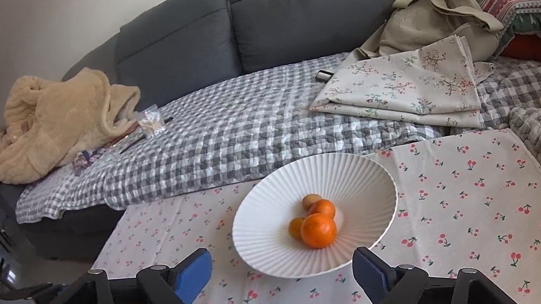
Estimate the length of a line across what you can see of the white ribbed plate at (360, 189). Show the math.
Real span ≈ 21.0 cm
Edge pixels: (238, 253), (390, 177)
Span in the image = √((390 − 238)² + (253 − 177)²) = 170 px
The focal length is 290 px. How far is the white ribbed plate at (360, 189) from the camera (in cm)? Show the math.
Depth = focal length × real span / span in the image = 290 × 21.0 / 170 = 35.8 cm
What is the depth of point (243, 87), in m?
0.822
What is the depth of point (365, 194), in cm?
36.5
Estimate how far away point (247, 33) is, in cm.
88.5
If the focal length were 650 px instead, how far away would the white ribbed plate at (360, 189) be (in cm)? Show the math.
Depth = focal length × real span / span in the image = 650 × 21.0 / 170 = 80.3 cm
